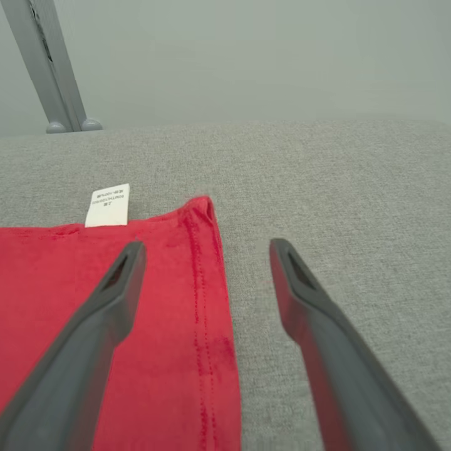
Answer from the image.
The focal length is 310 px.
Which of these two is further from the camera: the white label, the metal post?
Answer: The metal post sits farther back.
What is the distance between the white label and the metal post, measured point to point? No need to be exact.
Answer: It comes to 45 centimeters.
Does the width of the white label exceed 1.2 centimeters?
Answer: yep
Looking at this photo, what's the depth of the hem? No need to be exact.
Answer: Its depth is about 15 centimeters.
